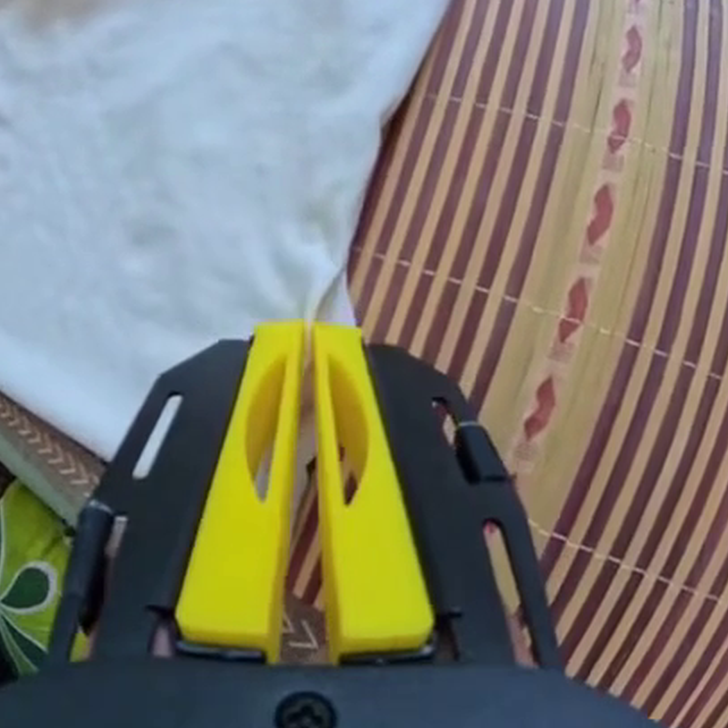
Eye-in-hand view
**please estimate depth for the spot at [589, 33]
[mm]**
248

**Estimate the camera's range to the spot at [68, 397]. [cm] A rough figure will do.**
36

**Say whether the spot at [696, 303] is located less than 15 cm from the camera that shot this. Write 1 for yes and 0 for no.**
0

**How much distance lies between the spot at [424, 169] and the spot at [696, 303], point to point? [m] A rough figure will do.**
0.17

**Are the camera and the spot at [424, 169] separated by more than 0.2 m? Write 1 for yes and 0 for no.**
1

